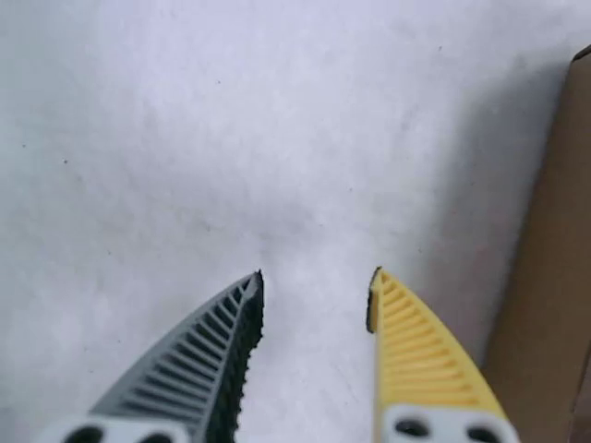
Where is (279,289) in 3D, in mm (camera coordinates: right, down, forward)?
(-6, 24, 153)

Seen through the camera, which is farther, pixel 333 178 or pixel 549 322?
pixel 333 178

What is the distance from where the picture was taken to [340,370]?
15.3 cm

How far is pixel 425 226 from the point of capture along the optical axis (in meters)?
0.152

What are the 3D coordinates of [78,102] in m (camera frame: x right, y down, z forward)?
(-0.079, -0.044, 0.154)

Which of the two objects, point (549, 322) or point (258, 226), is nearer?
point (549, 322)

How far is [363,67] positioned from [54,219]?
0.414ft

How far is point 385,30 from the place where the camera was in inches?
5.97

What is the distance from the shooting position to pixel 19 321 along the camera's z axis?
15.5 cm

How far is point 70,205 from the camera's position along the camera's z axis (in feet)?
0.505

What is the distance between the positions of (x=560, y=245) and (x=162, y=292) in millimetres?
132

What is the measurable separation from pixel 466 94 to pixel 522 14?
0.115 ft

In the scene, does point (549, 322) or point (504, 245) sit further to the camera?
point (504, 245)

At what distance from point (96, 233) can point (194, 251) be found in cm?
3.7

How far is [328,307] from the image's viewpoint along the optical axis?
0.153m

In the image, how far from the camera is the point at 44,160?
6.06 inches

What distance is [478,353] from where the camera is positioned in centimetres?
15.2

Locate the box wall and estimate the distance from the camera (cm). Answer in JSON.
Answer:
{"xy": [554, 276], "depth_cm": 12.2}
